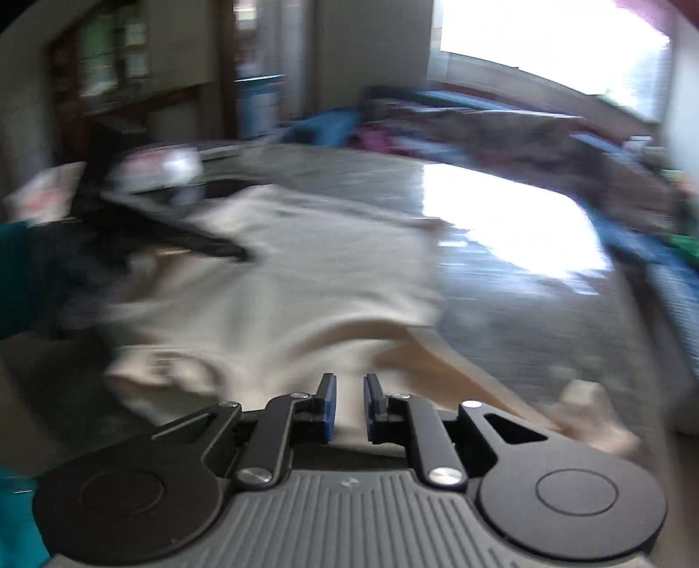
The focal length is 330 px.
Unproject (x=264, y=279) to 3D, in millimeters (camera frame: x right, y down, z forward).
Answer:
(-81, -23, 301)

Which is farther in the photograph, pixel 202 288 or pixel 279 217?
pixel 279 217

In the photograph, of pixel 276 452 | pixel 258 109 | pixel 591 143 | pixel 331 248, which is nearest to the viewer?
pixel 276 452

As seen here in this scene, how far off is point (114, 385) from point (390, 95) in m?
2.002

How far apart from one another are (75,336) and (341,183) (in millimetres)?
430

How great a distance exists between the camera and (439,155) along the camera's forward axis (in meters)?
1.491

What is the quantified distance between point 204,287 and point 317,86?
209.9cm

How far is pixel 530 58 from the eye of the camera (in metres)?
1.731

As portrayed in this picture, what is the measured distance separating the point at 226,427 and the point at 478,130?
6.261ft

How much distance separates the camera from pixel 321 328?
0.257m

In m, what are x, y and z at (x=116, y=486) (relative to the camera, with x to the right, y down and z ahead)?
(-0.045, 0.035, 0.043)

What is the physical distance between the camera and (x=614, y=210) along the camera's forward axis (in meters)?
1.378

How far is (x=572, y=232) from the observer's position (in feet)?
1.466

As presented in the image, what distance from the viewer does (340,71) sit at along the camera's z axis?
1.702 meters

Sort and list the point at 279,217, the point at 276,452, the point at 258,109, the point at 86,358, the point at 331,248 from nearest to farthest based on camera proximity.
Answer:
the point at 276,452 → the point at 86,358 → the point at 331,248 → the point at 279,217 → the point at 258,109

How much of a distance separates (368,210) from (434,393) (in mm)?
275

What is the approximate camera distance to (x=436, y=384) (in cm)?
22.6

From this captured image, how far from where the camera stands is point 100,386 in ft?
0.661

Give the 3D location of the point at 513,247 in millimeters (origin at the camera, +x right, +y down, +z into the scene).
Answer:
(217, -75, 388)

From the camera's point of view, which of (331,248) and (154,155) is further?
(154,155)

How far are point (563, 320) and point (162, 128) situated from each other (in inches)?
122.05

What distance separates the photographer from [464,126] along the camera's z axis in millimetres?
1535
